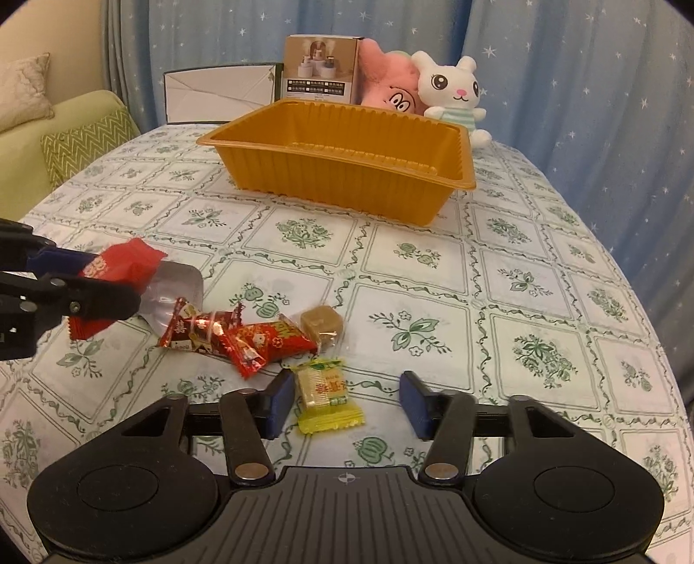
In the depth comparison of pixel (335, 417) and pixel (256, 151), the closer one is pixel (335, 417).
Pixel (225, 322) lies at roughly 6.9 in from the camera.
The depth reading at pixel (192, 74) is 18.9 in.
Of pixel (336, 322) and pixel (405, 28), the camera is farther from pixel (405, 28).
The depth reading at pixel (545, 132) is 23.9 in.
